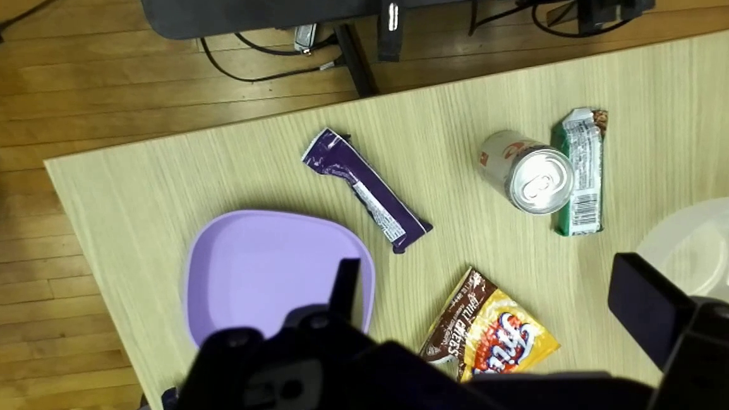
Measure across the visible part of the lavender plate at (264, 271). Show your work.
Actual size ~ 18.6 cm
Edge pixels: (184, 281), (374, 264)
Apparent size = sqrt((374 - 184)**2 + (281 - 264)**2) = 191 px
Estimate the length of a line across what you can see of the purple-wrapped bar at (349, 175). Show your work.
Actual size ~ 14.1 cm
Edge pixels: (313, 139), (416, 240)
Apparent size = sqrt((416 - 313)**2 + (240 - 139)**2) = 144 px
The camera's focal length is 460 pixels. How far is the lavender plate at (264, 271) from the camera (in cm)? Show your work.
Distance = focal length * actual size / apparent size = 460 * 18.6 / 191 = 44.8 cm
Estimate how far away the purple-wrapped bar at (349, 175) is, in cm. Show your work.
Distance = focal length * actual size / apparent size = 460 * 14.1 / 144 = 45.0 cm
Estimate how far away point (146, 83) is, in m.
1.093
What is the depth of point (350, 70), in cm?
106.5
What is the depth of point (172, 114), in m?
1.120
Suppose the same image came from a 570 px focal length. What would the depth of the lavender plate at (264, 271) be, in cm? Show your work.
Distance = focal length * actual size / apparent size = 570 * 18.6 / 191 = 55.5 cm
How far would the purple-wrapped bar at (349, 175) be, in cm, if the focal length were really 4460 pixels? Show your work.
Distance = focal length * actual size / apparent size = 4460 * 14.1 / 144 = 436.7 cm
